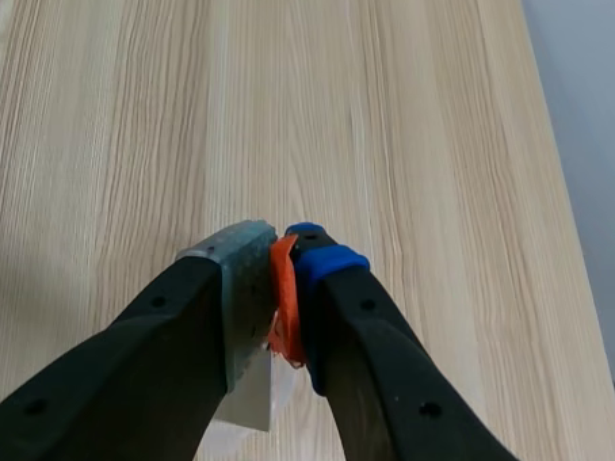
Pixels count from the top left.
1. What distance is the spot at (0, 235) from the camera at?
approximately 39.9 centimeters
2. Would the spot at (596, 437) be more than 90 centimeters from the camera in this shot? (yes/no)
no
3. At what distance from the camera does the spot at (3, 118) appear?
approximately 43.0 centimeters
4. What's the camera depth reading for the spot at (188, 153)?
approximately 46.7 centimeters
